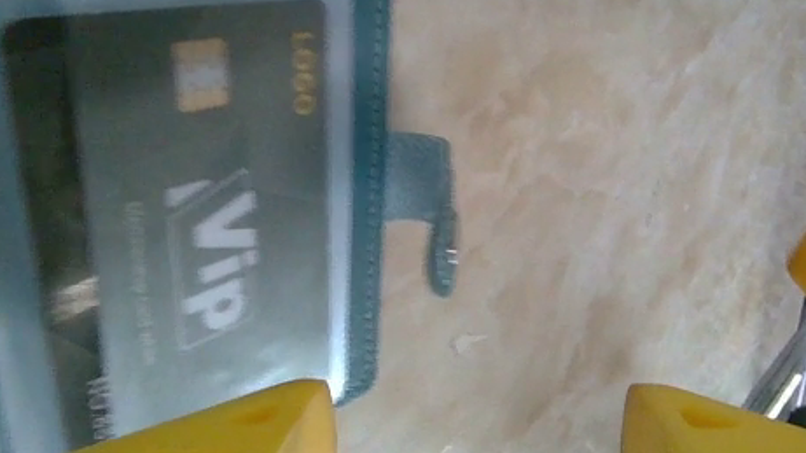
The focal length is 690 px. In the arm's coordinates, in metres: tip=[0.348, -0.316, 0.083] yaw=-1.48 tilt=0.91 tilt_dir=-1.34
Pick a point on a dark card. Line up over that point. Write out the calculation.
Dark card: at (186, 193)
Going straight down, the gripper lands at: (243, 288)
Gap right in the picture ≈ -0.009 m
Gap up in the picture ≈ 0.022 m
Picture right, in the arm's axes = (cos(yaw), sin(yaw)) = (cos(-1.48), sin(-1.48)) = (0.091, -0.996)
Picture up, in the arm's axes = (-sin(yaw), cos(yaw)) = (0.996, 0.091)
Move = gap right × picture right + gap up × picture up = -0.009 × (0.091, -0.996) + 0.022 × (0.996, 0.091) = (0.021, 0.011) m
Target = tip + move = (0.348, -0.316) + (0.021, 0.011) = (0.369, -0.305) m
Length of the move = √(0.021² + 0.011²) = 0.024 m
Lined up already (within 0.02 m)? 0.024 ≥ 0.02, so no
